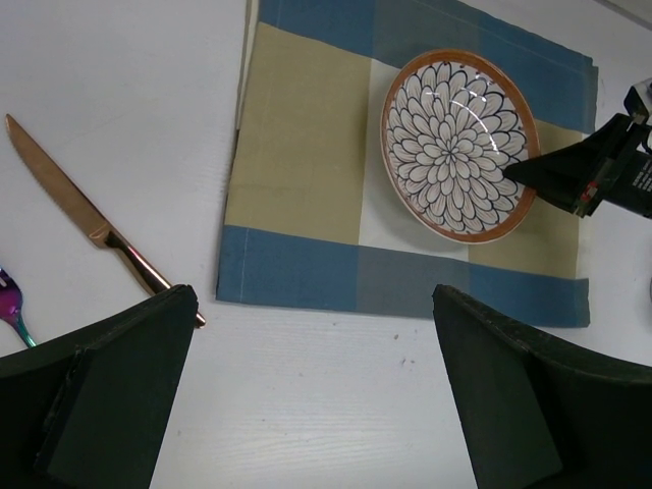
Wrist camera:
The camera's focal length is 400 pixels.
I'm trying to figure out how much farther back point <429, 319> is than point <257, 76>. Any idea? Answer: 0.060 metres
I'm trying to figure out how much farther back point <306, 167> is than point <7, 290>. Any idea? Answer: 0.091 metres
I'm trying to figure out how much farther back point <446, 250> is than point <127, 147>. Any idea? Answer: 0.109 metres
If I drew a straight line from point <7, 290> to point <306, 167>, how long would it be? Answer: 0.255 metres
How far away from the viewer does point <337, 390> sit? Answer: 0.383 metres
